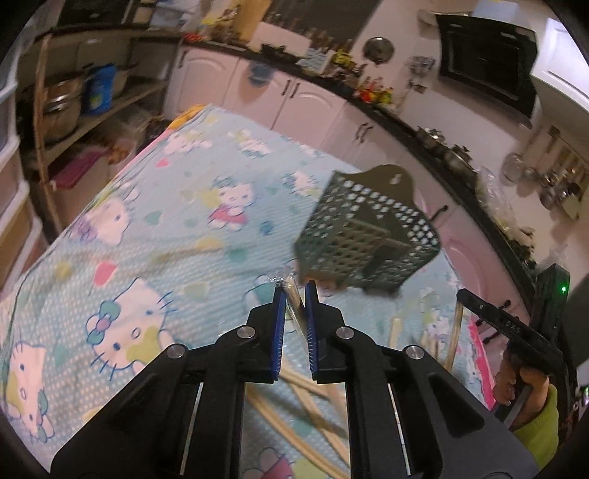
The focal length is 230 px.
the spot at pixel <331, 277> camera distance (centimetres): 28.6
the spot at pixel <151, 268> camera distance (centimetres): 19.5
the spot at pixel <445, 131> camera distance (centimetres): 117.5
